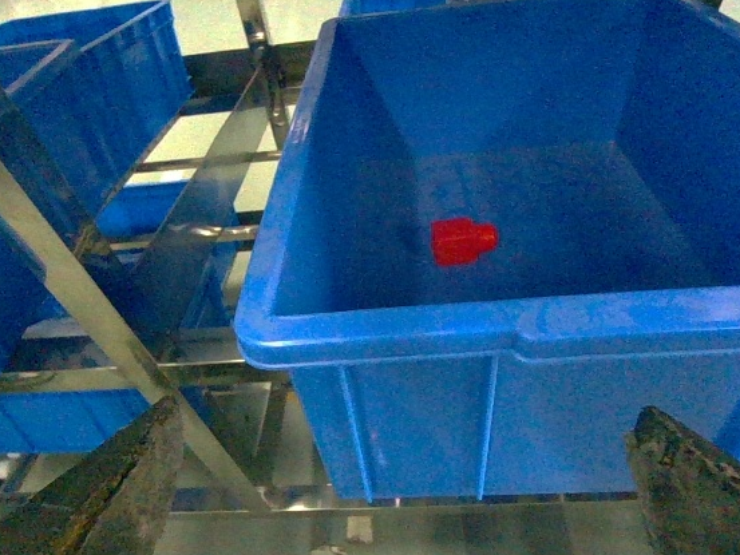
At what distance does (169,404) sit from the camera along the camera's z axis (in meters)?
0.094

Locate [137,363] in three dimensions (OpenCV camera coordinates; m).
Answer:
(-0.195, 0.072, 0.442)

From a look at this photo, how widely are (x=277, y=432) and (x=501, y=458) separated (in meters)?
0.597

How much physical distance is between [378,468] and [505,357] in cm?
12.4

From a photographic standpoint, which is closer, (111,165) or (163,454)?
(163,454)

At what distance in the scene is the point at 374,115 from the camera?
25.18 inches

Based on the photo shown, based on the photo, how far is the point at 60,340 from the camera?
0.475m

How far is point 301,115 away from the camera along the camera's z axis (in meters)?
0.398

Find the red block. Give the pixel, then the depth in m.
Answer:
(462, 238), 0.506 m

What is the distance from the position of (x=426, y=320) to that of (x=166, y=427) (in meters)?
0.143

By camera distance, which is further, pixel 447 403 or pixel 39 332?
pixel 39 332

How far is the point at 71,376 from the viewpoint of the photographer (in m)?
0.459

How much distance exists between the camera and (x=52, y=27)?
0.980m

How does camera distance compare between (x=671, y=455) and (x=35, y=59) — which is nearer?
(x=671, y=455)

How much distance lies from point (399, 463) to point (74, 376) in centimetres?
31.6

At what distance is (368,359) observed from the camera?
0.219 metres

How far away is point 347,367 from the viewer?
0.771 feet

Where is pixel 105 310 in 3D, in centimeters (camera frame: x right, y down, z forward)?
(-19.6, 2.5, 39.0)
